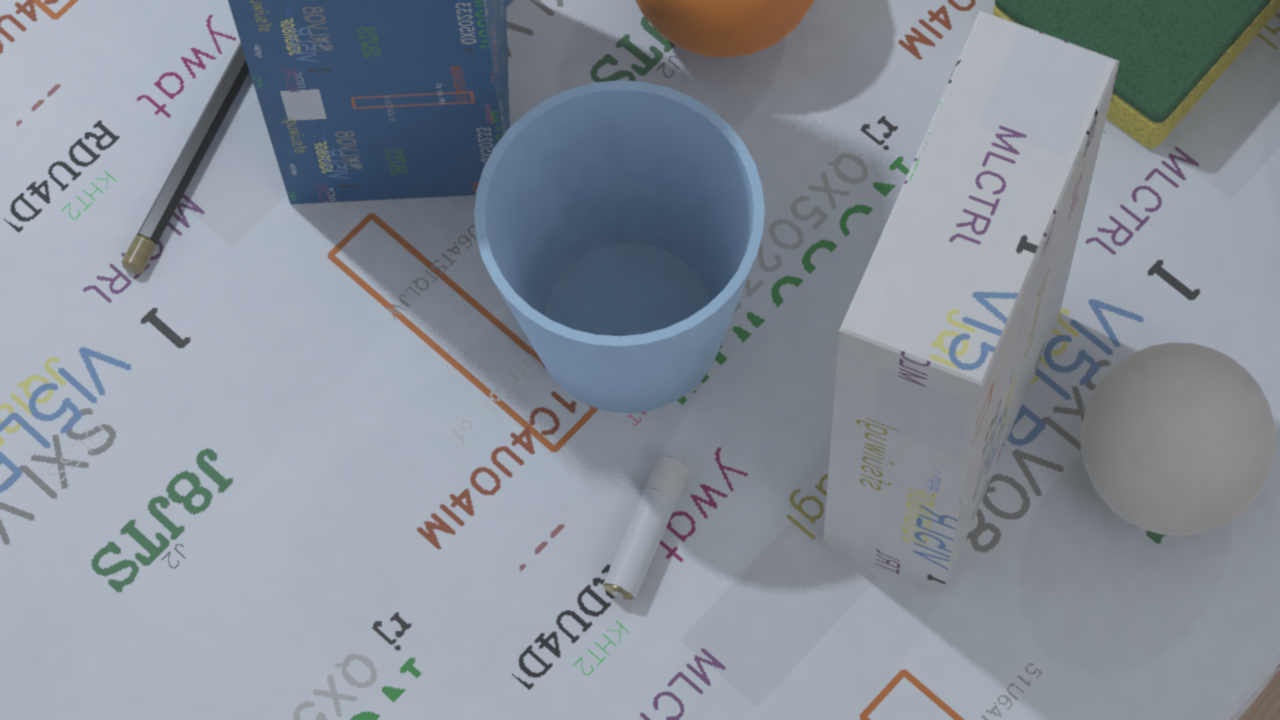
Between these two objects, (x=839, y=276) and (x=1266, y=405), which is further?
(x=839, y=276)

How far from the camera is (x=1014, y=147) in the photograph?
0.85 metres

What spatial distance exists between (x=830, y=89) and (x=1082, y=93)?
0.664 ft

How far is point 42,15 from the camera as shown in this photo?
107.2 cm

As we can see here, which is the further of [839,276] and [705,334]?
[839,276]

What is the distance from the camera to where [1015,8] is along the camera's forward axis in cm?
103.5

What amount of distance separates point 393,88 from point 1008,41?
0.650ft

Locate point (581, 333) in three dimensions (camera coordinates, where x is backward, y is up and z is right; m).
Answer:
(-0.933, 0.007, -0.016)

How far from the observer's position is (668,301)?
1.02 meters

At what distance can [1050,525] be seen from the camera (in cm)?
99.9

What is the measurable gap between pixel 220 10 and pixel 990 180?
1.053ft

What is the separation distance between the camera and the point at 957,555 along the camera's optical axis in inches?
38.94

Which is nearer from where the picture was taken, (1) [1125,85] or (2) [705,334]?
(2) [705,334]

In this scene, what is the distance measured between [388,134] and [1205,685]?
29.3cm

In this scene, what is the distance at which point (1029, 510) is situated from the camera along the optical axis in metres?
1.00

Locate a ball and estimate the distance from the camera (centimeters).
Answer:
(1178, 438), 95.0 centimeters

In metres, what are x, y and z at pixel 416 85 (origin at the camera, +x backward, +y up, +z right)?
(-0.970, 0.080, -0.065)

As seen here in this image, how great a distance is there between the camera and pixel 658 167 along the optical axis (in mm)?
992
